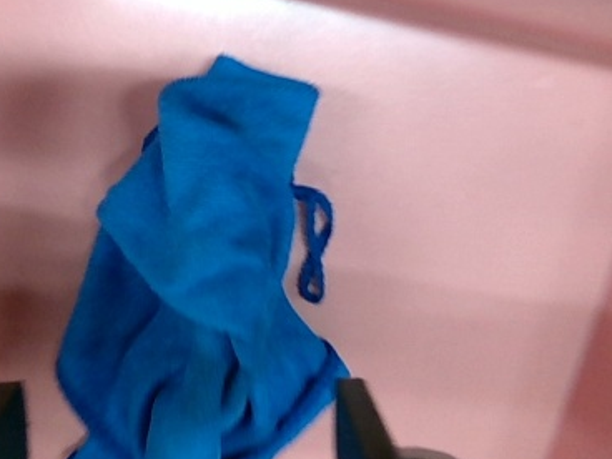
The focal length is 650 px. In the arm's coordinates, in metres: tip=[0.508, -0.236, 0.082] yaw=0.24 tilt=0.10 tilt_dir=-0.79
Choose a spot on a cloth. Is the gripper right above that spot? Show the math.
Cloth: at (190, 371)
Where the gripper would land: (179, 334)
Gap right in the picture ≈ 0.003 m
Gap up in the picture ≈ -0.011 m
Picture right, in the arm's axes = (cos(yaw), sin(yaw)) = (cos(0.24), sin(0.24)) = (0.971, 0.238)
Picture up, in the arm's axes = (-sin(yaw), cos(yaw)) = (-0.238, 0.971)
Move = gap right · picture right + gap up · picture up = 0.003 · (0.971, 0.238) + (-0.011) · (-0.238, 0.971) = (0.006, -0.010) m
Goal = tip + move = (0.508, -0.236) + (0.006, -0.010) = (0.514, -0.246) m
Distance to move = √(0.006² + (-0.010)²) = 0.012 m
Lined up (within 0.02 m)? 0.012 < 0.02, so yes
